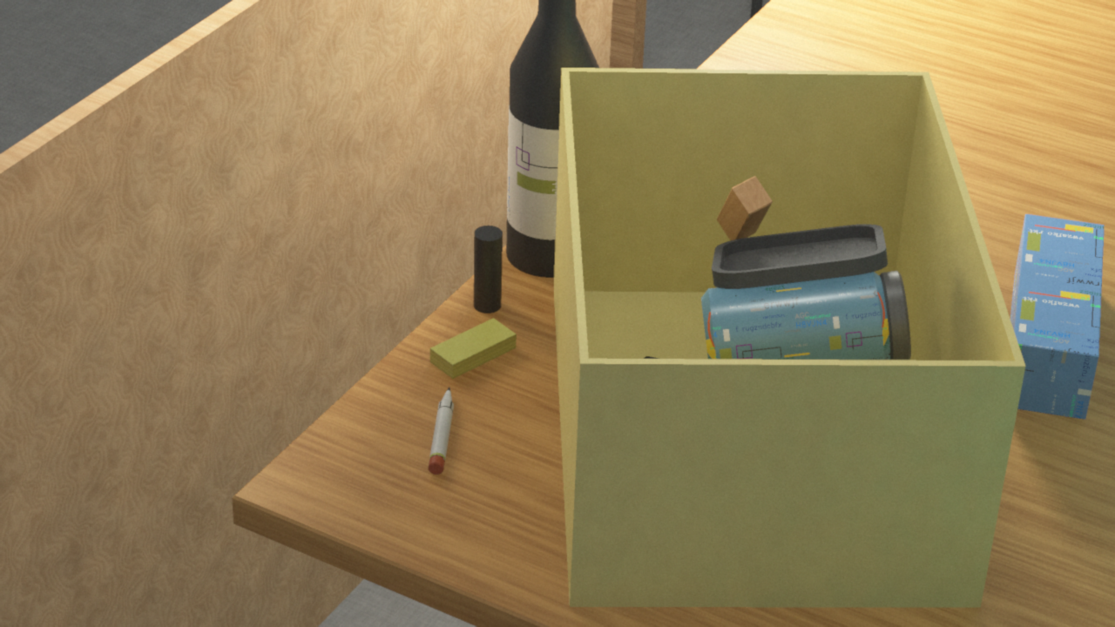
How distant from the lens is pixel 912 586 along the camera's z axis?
5.387 feet

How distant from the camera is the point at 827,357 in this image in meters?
1.628

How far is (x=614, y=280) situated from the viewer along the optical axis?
1958 millimetres

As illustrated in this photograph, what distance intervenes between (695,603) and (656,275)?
0.394 meters

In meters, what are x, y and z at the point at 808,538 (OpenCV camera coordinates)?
(0.178, 0.160, 1.612)

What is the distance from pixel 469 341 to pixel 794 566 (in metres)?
0.383

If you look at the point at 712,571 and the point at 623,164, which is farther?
the point at 623,164

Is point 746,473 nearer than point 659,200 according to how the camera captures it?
Yes

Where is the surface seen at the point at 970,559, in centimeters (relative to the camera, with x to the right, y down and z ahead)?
(29.6, 17.6, 162.8)

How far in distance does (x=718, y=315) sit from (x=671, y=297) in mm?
331

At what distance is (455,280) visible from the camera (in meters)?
2.679

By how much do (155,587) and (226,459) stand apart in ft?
0.488

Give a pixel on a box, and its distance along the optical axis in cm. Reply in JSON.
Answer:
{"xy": [1057, 313], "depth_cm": 185.0}

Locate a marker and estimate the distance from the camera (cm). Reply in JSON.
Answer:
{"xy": [441, 434], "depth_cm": 178.2}

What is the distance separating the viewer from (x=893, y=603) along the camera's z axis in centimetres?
165.1

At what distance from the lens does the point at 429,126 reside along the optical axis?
250.0 cm

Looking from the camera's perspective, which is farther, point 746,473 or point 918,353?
point 918,353

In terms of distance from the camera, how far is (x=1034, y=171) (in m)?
2.152

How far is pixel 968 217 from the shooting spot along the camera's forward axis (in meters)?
1.679
